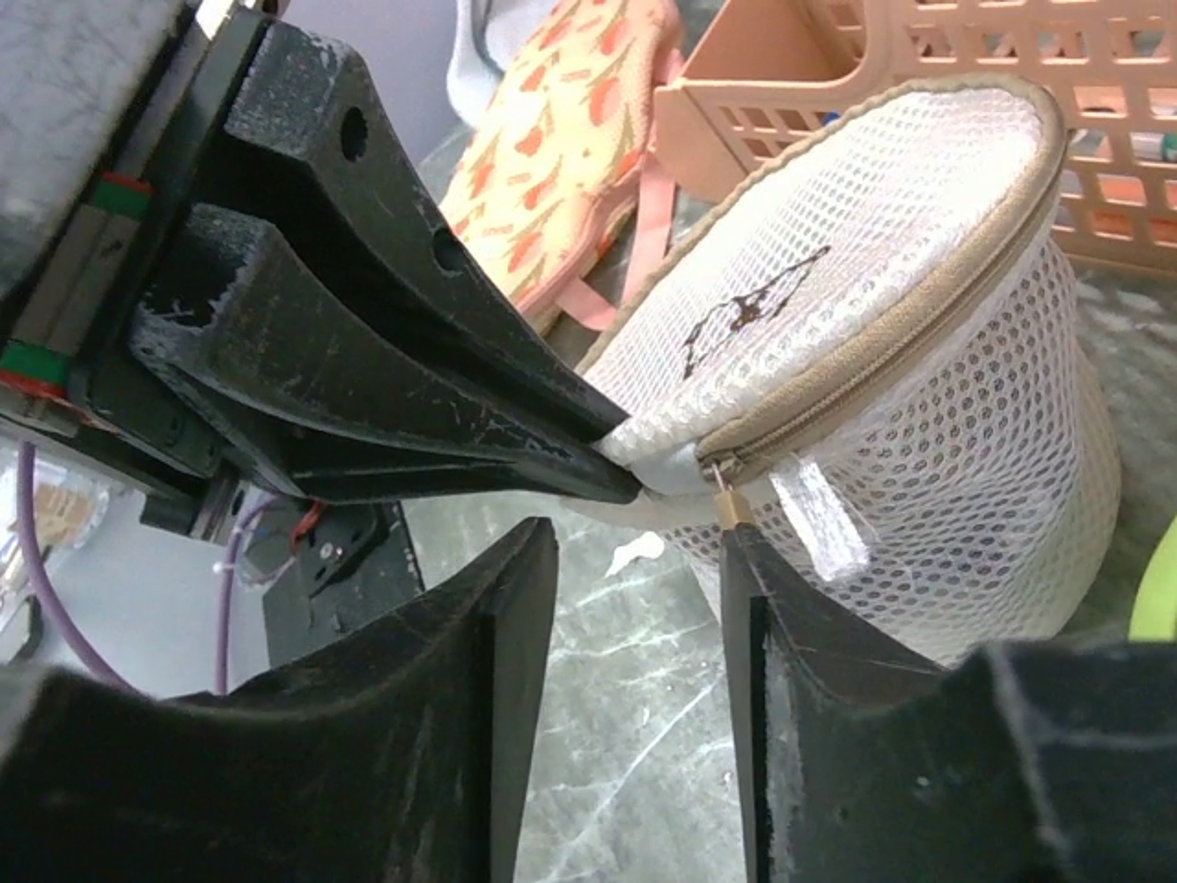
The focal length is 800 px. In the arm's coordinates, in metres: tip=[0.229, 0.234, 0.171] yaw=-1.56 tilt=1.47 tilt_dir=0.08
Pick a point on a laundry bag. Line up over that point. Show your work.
Laundry bag: at (846, 372)
Where the gripper would land: (928, 720)
Offset right in the picture: about 0.041 m, ignoring height (the point only appears left of the landing spot because of the viewpoint)
Offset up in the picture: about 0.029 m
Picture right, in the arm's axes = (cos(yaw), sin(yaw)) = (cos(-1.56), sin(-1.56)) = (0.011, -1.000)
Picture up, in the arm's axes = (-sin(yaw), cos(yaw)) = (1.000, 0.011)
Move = offset right * picture right + offset up * picture up = 0.041 * (0.011, -1.000) + 0.029 * (1.000, 0.011) = (0.029, -0.041) m
New position = tip + move = (0.229, 0.234) + (0.029, -0.041) = (0.258, 0.193) m
Distance to move = sqrt(0.029^2 + (-0.041)^2) = 0.050 m
Lined up to begin with (within 0.02 m)? 0.050 >= 0.02, so no
